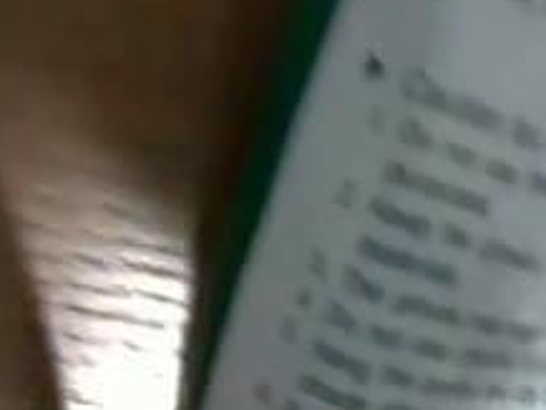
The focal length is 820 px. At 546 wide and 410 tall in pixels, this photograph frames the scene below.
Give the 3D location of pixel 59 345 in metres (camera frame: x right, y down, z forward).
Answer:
(-0.025, 0.016, 0.098)

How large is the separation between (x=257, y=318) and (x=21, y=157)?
0.100 feet

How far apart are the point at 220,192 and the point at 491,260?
0.031 m

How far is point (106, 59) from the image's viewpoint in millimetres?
86

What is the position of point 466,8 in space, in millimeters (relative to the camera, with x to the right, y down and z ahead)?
(18, -18, 72)

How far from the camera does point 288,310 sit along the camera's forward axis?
0.083 metres

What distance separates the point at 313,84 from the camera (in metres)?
0.077

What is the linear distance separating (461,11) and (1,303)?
60 mm

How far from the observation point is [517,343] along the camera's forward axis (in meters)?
0.084

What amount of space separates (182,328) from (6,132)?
3.0 cm

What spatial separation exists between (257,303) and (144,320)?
2.0cm

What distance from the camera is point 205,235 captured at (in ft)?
0.311

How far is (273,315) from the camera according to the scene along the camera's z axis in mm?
84

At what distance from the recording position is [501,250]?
8.0 cm

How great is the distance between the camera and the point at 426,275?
80 mm

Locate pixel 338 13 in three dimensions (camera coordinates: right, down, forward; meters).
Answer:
(0.006, -0.018, 0.074)

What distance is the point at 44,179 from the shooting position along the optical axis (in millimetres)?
91
